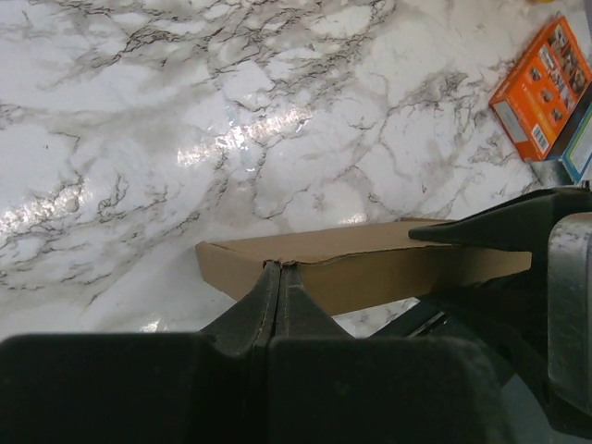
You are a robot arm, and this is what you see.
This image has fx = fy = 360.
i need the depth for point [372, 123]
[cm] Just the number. 35.6
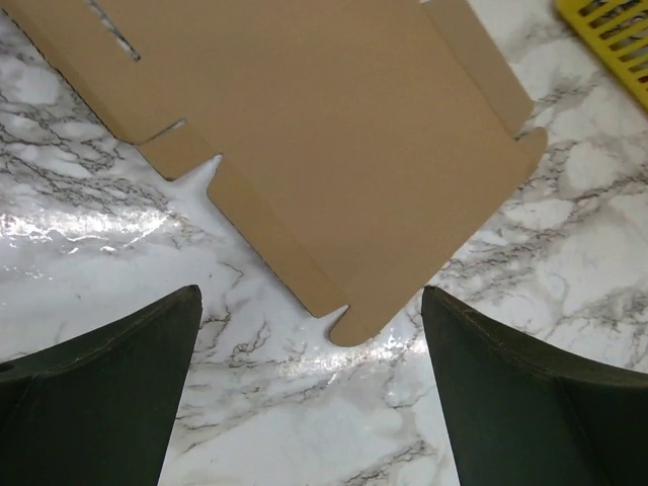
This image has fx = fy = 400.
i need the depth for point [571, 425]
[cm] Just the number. 5.9
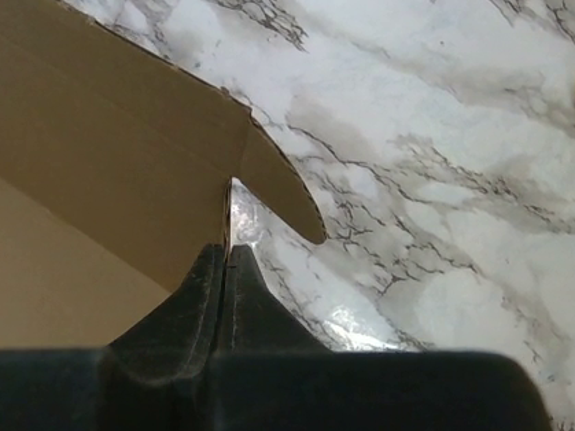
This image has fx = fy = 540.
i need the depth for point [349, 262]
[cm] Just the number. 28.4
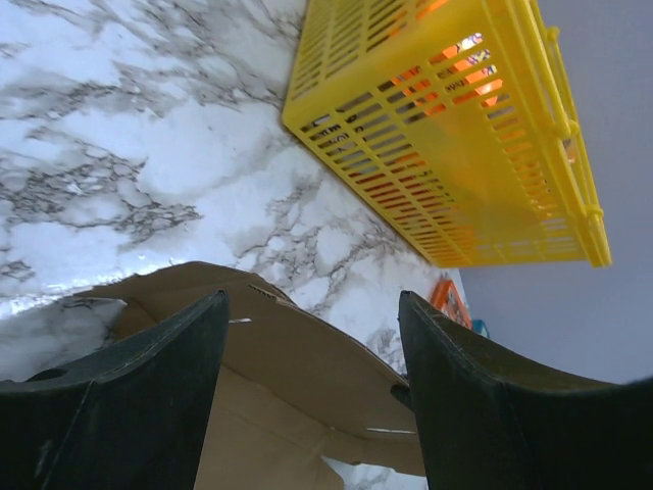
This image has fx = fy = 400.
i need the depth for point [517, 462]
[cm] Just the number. 6.0
